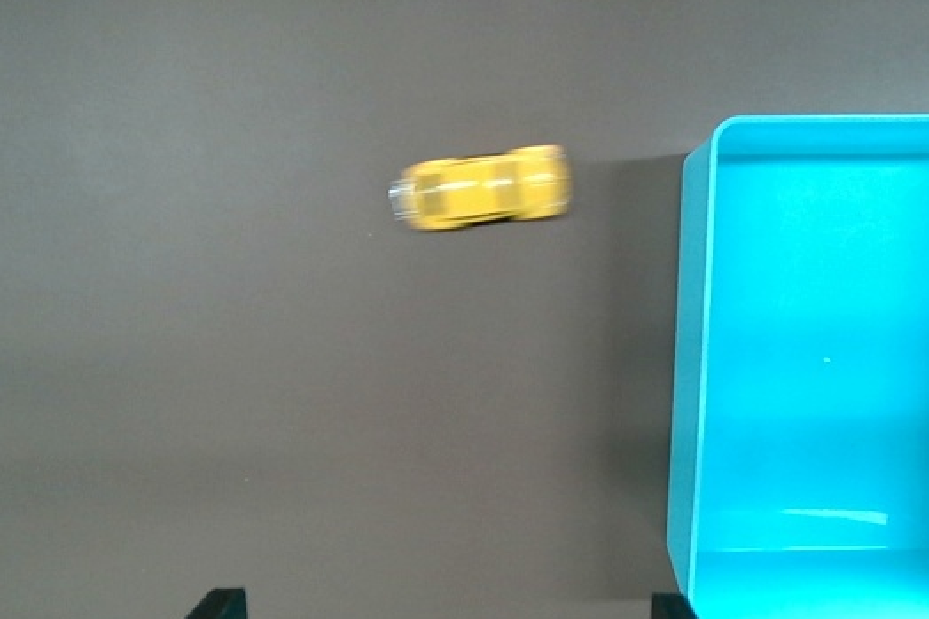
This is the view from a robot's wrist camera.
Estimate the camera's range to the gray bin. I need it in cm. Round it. not in this picture
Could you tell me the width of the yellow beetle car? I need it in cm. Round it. 5 cm
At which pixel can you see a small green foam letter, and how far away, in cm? no small green foam letter in view
